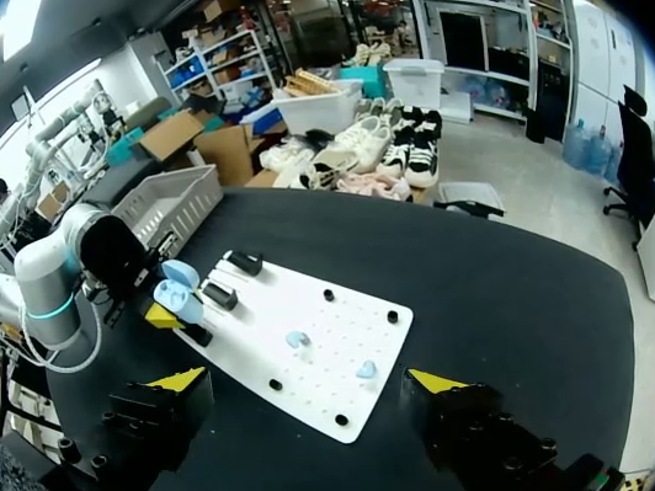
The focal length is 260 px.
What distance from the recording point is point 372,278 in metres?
0.32

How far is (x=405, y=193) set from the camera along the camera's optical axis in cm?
69.3

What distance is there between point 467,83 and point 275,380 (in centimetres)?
315.7

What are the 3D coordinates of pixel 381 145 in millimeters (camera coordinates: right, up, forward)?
(204, 378, 916)

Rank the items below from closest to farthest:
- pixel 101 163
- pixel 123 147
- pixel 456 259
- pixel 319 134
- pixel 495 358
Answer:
pixel 495 358, pixel 456 259, pixel 319 134, pixel 123 147, pixel 101 163

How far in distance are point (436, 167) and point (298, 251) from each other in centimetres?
65.3

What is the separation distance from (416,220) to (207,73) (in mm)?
4178

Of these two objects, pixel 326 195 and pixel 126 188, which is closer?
pixel 326 195

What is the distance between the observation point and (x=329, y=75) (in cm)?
137.2

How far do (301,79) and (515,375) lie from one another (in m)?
1.44

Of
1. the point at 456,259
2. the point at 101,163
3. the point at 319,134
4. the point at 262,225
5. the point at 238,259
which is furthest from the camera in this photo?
the point at 101,163

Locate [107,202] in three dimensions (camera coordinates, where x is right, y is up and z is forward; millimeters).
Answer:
(-1111, 266, 971)

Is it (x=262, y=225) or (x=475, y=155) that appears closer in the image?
(x=262, y=225)

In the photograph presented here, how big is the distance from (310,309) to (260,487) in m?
0.22

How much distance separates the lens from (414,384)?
86mm

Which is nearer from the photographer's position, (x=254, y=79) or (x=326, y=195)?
(x=326, y=195)

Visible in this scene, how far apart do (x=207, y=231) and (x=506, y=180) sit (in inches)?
76.38

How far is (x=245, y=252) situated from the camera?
0.41 meters

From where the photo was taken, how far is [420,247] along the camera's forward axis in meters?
0.34

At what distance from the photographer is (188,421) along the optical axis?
0.215 ft

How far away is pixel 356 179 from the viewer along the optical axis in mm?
781

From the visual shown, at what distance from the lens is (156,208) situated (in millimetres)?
635

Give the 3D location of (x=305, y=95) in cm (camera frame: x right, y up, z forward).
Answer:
(-9.4, 78.0, 117.8)
